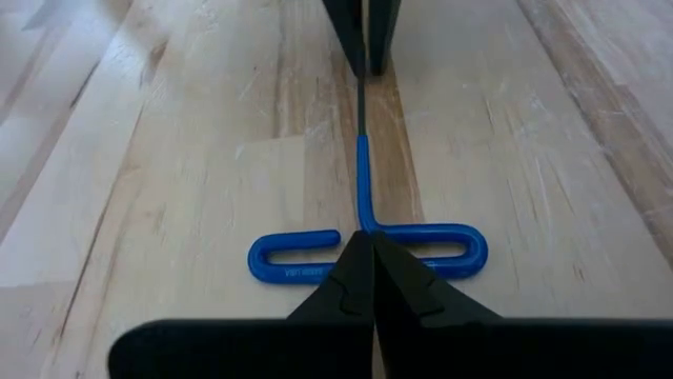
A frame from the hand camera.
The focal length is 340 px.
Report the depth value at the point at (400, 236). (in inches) 3.7in
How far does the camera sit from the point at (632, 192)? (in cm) 9.2cm
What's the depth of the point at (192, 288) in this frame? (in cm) 9.9cm
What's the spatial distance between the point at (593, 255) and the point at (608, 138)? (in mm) 39mm
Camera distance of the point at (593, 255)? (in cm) 8.6cm
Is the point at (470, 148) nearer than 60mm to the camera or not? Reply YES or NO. NO
